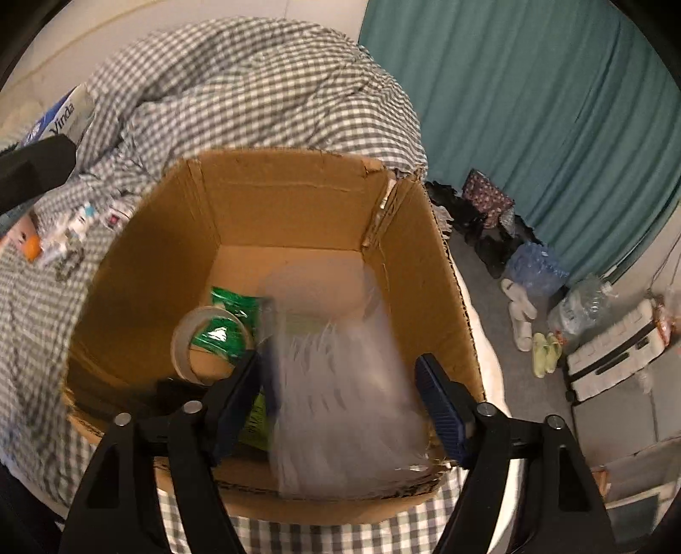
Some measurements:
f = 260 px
the box at pixel x=289, y=209-the tape roll at pixel x=199, y=341 closer to camera	The tape roll
depth order the green packet at pixel x=225, y=324 vs the spot at pixel x=355, y=67 - farther	The spot at pixel x=355, y=67
depth at the spot at pixel x=186, y=293	10.4 inches
